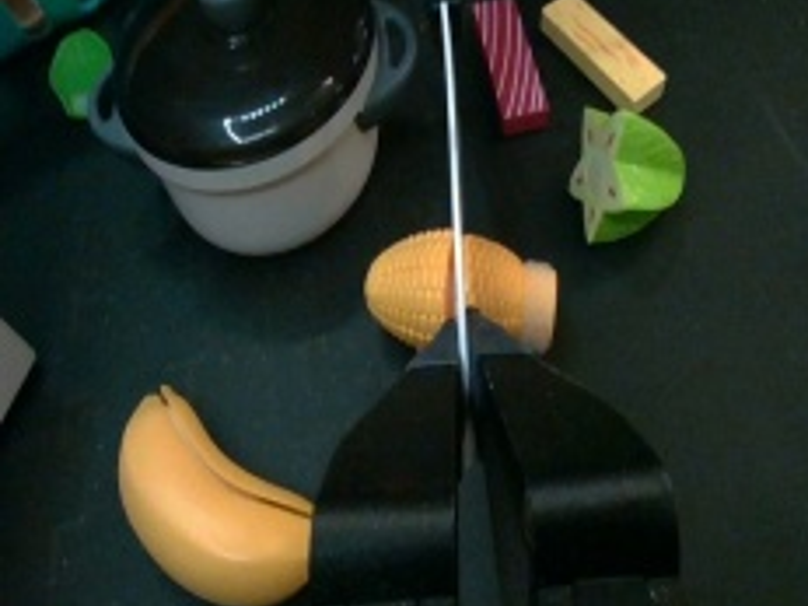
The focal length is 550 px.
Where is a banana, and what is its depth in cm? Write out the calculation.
Location: (239, 541)
Edges: (124, 444), (300, 589)
Size in the image = sqrt((300 - 124)^2 + (589 - 444)^2) = 228 px
True size ≈ 6.9 cm
Distance from the camera = focal length * true size / size in the image = 550 * 6.9 / 228 = 16.6 cm
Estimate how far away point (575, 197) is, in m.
0.26
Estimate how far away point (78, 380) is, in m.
0.22
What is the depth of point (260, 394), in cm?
21.9
